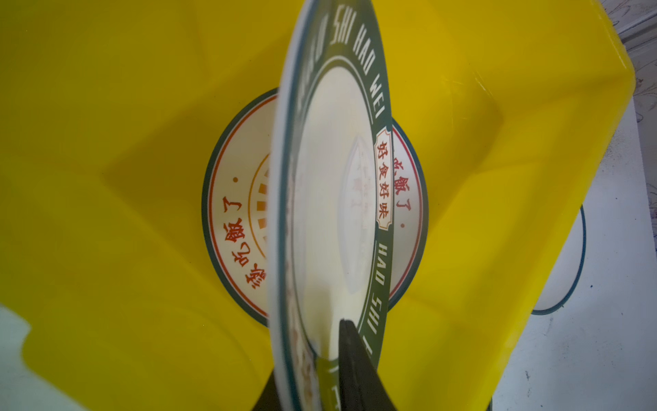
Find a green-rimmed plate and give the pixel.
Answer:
(330, 178)

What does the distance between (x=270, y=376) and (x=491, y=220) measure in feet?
0.599

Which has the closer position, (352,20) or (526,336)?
(352,20)

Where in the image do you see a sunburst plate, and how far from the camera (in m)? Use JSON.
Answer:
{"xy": [234, 199], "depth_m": 0.155}

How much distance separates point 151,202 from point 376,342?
16.9 cm

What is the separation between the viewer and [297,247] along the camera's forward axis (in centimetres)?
7.1

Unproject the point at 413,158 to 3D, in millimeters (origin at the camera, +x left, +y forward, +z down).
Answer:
(-79, 204, -36)

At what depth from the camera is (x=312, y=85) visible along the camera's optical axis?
72 mm

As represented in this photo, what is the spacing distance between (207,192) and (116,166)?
0.058 m

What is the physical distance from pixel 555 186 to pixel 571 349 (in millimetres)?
284

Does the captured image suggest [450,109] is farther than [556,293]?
No

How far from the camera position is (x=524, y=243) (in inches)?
5.68

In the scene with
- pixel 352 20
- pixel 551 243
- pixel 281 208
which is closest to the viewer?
pixel 281 208

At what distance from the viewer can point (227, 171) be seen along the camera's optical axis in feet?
0.502

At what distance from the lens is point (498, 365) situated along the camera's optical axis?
119 millimetres

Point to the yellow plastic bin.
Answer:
(106, 142)

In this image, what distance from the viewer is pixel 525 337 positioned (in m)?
0.270

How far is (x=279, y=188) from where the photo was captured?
4.9cm

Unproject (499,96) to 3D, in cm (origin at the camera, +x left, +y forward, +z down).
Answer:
(-19.9, 26.0, -11.2)

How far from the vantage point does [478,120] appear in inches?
10.20
